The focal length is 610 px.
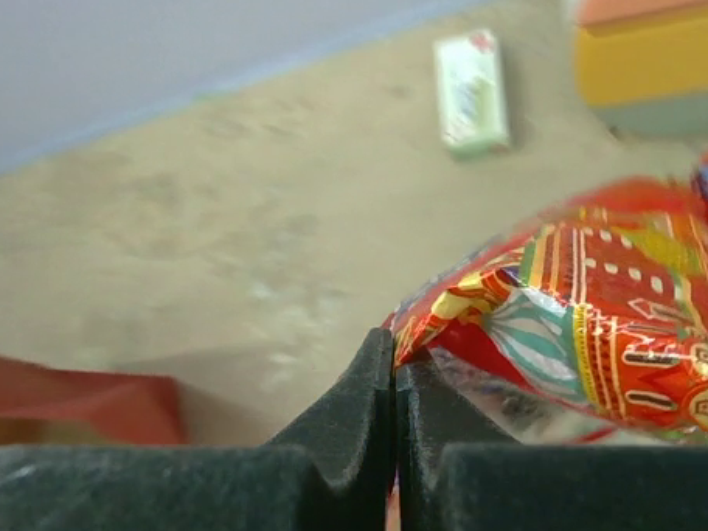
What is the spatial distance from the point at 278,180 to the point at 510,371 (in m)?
0.517

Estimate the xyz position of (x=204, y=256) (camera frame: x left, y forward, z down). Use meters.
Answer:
(0.151, 0.630, -0.008)

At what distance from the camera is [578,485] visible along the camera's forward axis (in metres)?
0.032

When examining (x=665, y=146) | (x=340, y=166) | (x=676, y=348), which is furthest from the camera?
(x=340, y=166)

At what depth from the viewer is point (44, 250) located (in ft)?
2.344

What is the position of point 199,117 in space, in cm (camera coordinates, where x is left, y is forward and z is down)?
(17.0, 69.0, -16.4)

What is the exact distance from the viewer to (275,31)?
634mm

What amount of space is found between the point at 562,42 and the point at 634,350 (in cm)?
51.4

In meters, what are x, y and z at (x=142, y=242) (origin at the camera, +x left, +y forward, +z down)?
(0.224, 0.665, -0.024)

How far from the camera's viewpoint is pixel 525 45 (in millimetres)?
569

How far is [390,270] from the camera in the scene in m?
0.550

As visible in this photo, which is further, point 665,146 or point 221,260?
point 221,260

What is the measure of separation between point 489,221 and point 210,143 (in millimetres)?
322

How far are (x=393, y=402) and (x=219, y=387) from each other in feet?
1.645

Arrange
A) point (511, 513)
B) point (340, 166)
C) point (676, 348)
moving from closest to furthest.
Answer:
point (511, 513) → point (676, 348) → point (340, 166)

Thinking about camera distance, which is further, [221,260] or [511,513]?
[221,260]

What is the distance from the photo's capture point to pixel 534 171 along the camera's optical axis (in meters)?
0.527

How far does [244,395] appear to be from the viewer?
22.30 inches

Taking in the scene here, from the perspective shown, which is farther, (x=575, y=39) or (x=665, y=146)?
(x=665, y=146)

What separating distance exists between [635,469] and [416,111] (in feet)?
1.909

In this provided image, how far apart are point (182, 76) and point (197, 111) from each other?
39mm

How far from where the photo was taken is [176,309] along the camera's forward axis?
0.623 m

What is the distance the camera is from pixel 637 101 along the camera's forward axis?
1.413 ft
